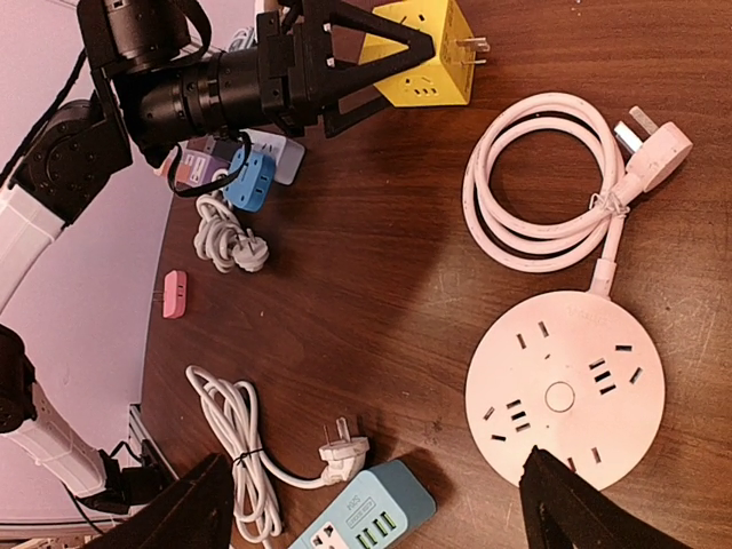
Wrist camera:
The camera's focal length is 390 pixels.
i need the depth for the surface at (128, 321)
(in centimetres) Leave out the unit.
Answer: 61.3
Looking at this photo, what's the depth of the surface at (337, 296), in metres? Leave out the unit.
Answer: 0.304
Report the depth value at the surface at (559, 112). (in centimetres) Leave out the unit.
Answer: 20.5
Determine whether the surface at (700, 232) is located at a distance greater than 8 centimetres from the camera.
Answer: yep
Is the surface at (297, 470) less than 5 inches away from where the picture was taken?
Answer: nope
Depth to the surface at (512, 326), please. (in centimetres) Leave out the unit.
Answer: 18.1
